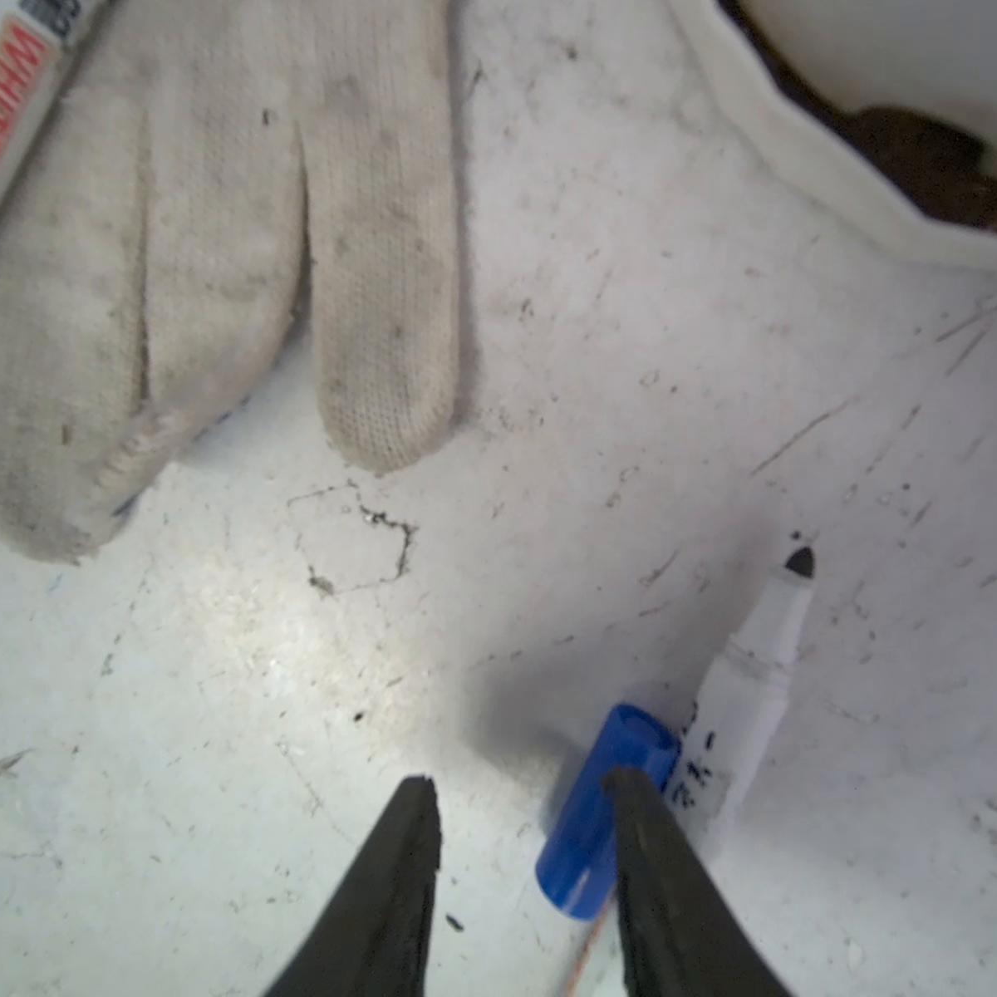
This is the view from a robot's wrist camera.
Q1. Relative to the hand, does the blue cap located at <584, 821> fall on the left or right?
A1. Right

